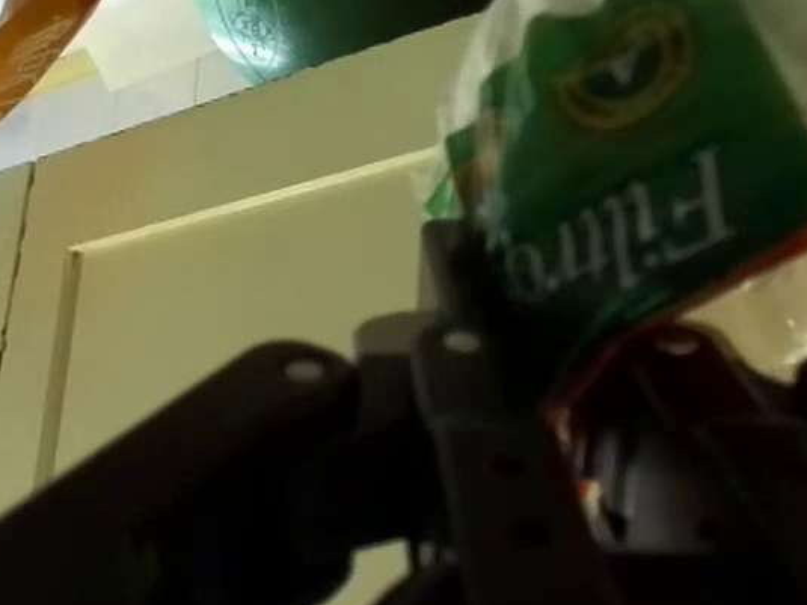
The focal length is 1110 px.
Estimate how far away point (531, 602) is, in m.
0.08
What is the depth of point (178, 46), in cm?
118.4
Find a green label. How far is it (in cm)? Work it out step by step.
Position in the image: (641, 172)
Edge pixels: (481, 225), (774, 66)
Size in pixels = sqrt((774 - 481)**2 + (225 - 66)**2) = 333 px
True size ~ 4.1 cm
Distance = focal length * true size / size in pixels = 1110 * 4.1 / 333 = 13.7 cm
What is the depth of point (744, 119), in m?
0.12
